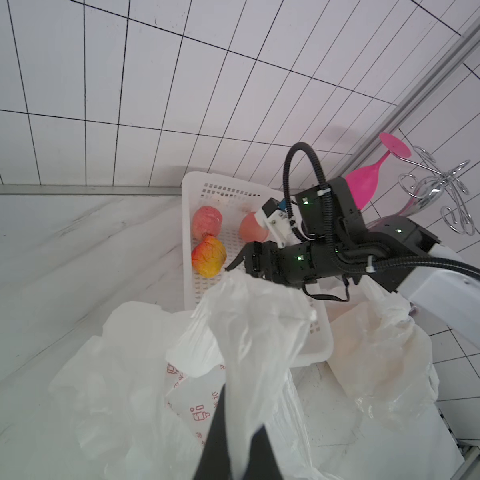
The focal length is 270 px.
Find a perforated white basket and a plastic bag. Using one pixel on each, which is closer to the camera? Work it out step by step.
Perforated white basket: at (237, 197), depth ≈ 59.8 cm
Plastic bag: at (381, 364), depth ≈ 46.3 cm
Depths: 46.3 < 59.8
Closer: plastic bag
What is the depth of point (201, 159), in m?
0.608
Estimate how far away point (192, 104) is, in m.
0.491
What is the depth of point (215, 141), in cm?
58.1
